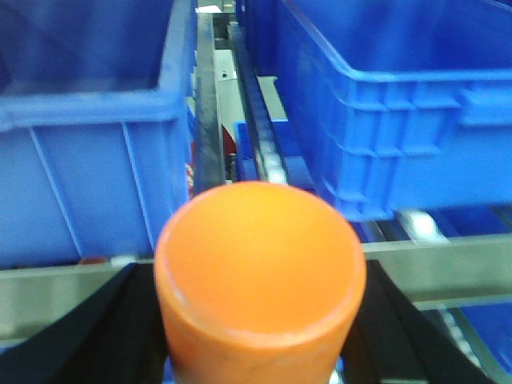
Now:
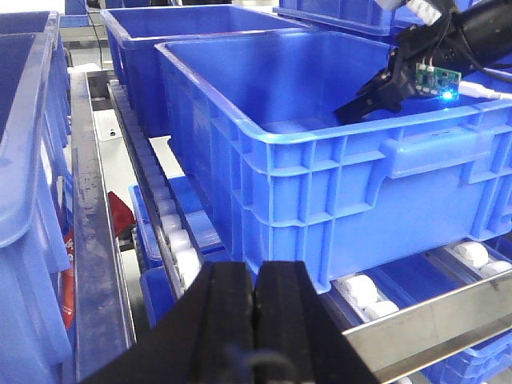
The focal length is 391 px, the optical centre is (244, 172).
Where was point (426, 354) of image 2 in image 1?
[468, 287]
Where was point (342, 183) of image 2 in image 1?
[415, 124]
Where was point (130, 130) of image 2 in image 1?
[243, 69]
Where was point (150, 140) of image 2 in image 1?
[259, 79]
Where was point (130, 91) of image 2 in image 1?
[247, 33]
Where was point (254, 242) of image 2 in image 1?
[332, 165]
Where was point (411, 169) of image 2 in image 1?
[483, 119]
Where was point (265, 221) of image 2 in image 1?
[344, 147]
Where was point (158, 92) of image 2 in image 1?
[271, 35]
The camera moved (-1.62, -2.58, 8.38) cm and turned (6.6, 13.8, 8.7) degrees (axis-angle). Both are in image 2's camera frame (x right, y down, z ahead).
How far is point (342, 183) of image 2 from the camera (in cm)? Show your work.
In image 1: (415, 124)
Lens distortion: small
With the camera's turn undone = (415, 124) rotated by (-6.6, -13.8, -8.7) degrees = (306, 155)
Disparity in x = 306 - 342 = -36 px
Pixels from centre = 306 - 244 = 62 px
Depth = (focal length * move right - pixels from centre * move ahead) / disparity = (391 * (-1.62) - 62 * 8.38) / (-36) = (-633.42 - 519.56) / (-36) = -1152.98 / (-36) = 32.0 cm
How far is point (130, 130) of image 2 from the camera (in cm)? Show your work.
In image 1: (243, 69)
Lens distortion: small
With the camera's turn undone = (243, 69) rotated by (-6.6, -13.8, -8.7) degrees = (136, 122)
Disparity in y = 122 - 130 = -8 px, too small to triangulate
Depth ≈ 68.9 cm
